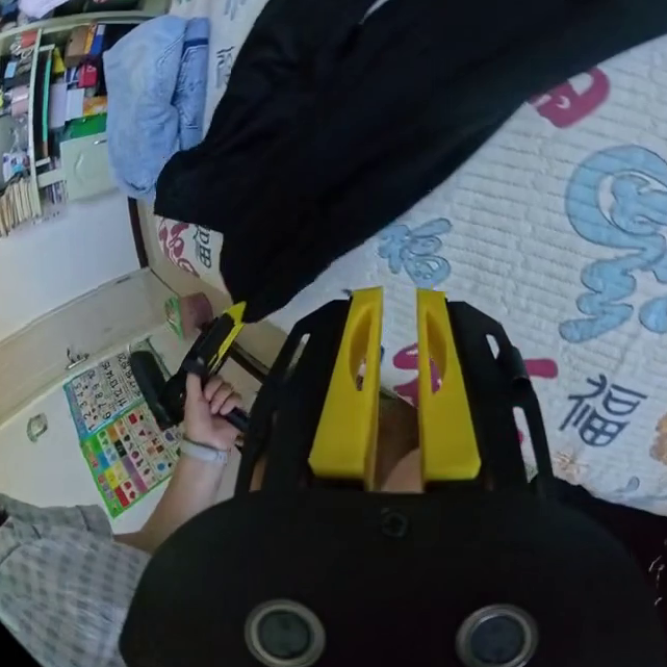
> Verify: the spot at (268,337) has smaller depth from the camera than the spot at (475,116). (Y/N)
N
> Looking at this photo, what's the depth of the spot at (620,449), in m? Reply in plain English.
Looks like 0.177 metres.
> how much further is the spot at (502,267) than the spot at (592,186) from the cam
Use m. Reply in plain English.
Around 0.068 metres deeper.
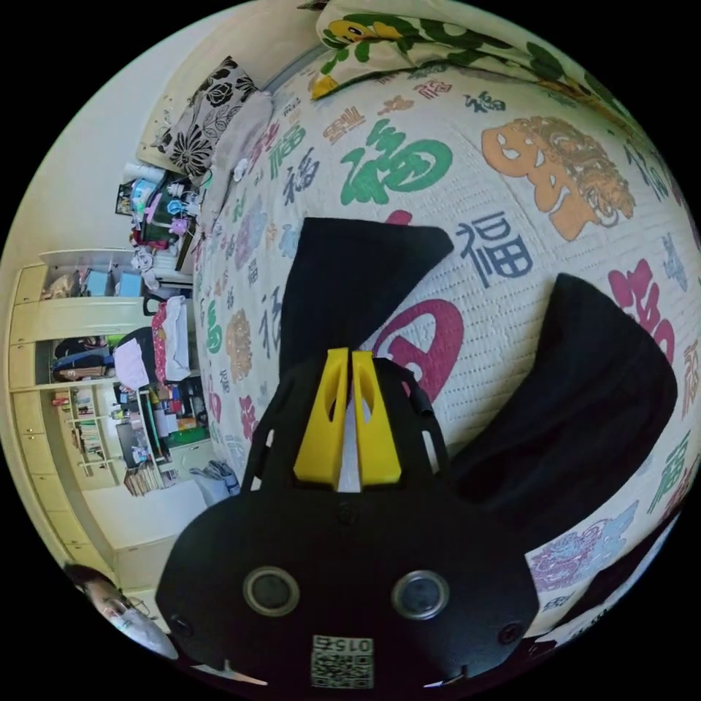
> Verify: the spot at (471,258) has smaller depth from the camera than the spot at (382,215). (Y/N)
Y
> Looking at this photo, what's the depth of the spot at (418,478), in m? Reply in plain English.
Looks like 0.057 metres.
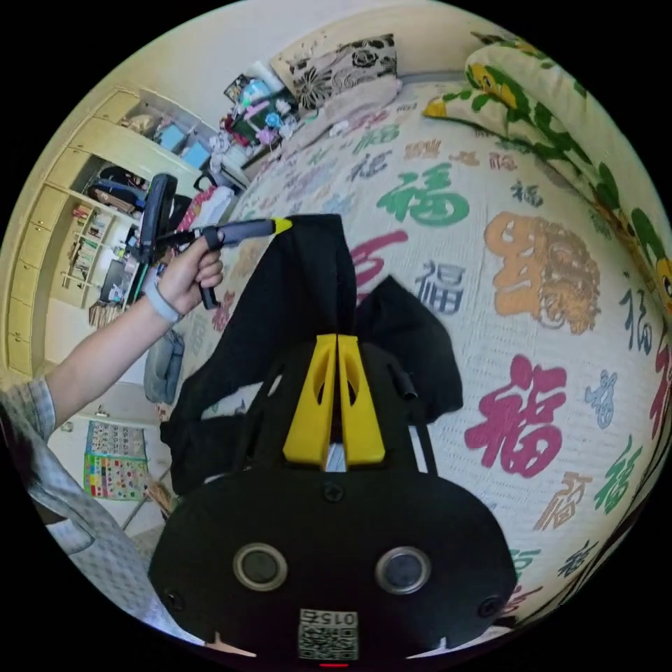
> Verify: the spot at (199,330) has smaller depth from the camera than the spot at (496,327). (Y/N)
N
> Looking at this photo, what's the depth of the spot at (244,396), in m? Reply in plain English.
Looks like 0.304 metres.
